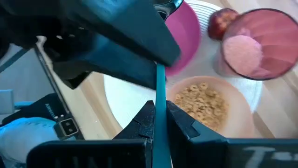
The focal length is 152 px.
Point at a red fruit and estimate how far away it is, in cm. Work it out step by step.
Position in the image: (219, 23)
Edges: (210, 36), (229, 8)
Apparent size = sqrt((229 - 210)^2 + (36 - 8)^2) = 34 px
Actual size: about 6.2 cm
Distance = focal length * actual size / apparent size = 152 * 6.2 / 34 = 27.7 cm
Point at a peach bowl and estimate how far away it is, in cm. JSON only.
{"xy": [209, 104], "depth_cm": 32.5}
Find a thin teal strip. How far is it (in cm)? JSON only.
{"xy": [160, 100], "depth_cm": 9.6}
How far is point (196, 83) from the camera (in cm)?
31.2
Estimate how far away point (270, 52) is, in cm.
22.8
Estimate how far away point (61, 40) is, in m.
0.115
